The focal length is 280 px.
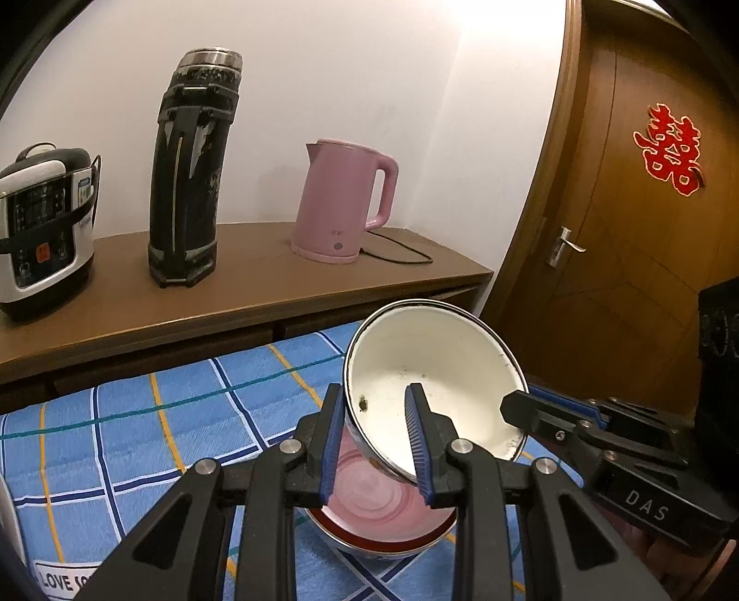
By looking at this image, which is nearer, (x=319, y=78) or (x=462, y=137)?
(x=319, y=78)

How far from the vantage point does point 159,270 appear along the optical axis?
1.009 feet

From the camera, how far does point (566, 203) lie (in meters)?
0.775

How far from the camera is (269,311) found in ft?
1.168

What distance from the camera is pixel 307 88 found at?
1.740ft

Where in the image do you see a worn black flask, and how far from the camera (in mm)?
(194, 171), 266 mm

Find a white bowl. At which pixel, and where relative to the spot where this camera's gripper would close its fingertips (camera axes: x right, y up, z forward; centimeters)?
[439,379], offset (4.5, -0.6, 5.2)

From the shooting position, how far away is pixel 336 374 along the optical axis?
33.9 centimetres

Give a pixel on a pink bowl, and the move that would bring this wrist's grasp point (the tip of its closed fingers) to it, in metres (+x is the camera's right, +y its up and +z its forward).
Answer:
(384, 504), offset (0.009, -0.114, 0.063)

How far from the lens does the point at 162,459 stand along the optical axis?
0.564ft

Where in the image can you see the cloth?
(139, 439)

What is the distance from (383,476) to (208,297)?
29.5 cm

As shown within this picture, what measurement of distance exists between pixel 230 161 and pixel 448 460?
711 millimetres

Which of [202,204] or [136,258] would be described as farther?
[136,258]

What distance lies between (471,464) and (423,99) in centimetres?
105.9

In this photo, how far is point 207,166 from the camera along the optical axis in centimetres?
28.3

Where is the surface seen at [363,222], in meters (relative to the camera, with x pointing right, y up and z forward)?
(-0.018, 0.192, 0.547)

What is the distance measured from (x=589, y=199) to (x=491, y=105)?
1.513ft

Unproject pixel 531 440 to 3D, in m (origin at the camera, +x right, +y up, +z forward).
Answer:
(0.211, -0.162, 0.311)

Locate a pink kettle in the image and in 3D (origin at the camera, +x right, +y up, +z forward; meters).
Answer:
[344, 199], at (-0.050, 0.216, 0.483)

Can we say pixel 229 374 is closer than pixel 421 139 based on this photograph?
Yes

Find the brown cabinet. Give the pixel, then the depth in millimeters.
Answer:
(231, 287), 362 millimeters

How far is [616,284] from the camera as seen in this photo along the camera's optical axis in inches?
27.40
